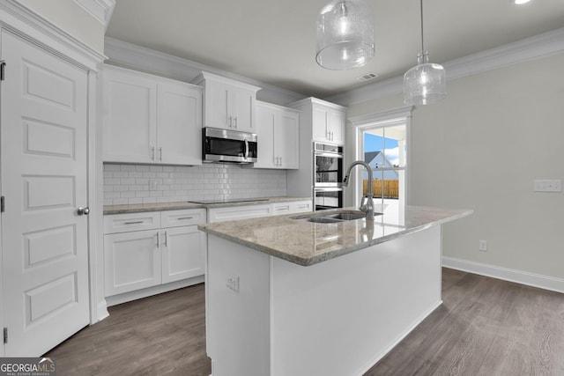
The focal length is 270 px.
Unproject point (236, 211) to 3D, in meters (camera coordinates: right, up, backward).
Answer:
(-0.54, -0.28, -3.28)

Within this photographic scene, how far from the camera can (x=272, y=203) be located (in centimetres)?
371

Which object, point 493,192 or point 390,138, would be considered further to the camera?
point 390,138

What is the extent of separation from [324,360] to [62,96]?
236 cm

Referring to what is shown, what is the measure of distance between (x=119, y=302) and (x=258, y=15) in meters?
2.97

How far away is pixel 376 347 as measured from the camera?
5.69 ft

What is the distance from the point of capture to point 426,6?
2.36 meters

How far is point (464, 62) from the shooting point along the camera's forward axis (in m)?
3.39

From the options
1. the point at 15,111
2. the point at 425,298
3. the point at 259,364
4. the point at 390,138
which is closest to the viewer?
the point at 259,364

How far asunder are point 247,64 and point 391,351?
135 inches

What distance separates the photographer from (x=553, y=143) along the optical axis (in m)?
2.85

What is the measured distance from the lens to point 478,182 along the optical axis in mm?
3357

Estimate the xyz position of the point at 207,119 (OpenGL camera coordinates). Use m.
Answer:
(-0.89, 0.82, -3.28)

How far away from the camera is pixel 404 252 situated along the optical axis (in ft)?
6.49

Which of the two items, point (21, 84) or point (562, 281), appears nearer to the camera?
point (21, 84)

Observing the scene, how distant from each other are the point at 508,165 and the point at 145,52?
4.36m

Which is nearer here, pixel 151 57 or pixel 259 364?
pixel 259 364

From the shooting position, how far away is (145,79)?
114 inches

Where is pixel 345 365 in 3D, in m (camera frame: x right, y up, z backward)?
(0.35, -0.97, -1.50)

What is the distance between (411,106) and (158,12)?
3.28 metres

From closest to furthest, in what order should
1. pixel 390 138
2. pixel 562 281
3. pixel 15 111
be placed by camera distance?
pixel 15 111, pixel 562 281, pixel 390 138

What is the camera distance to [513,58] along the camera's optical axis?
3.07 m

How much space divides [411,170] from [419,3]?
223 cm
